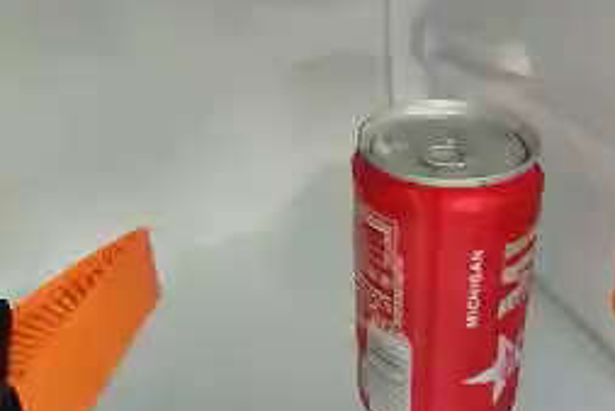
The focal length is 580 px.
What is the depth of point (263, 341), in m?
0.25
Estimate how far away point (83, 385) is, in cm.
13.6
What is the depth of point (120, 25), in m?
0.27
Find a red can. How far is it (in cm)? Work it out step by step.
Location: (448, 173)
Edge pixels: (356, 274), (531, 274)
Size in pixels = 531 - 356 = 175 px
Physical size ~ 5.2 cm
Depth = focal length * physical size / size in pixels = 580 * 5.2 / 175 = 17.2 cm
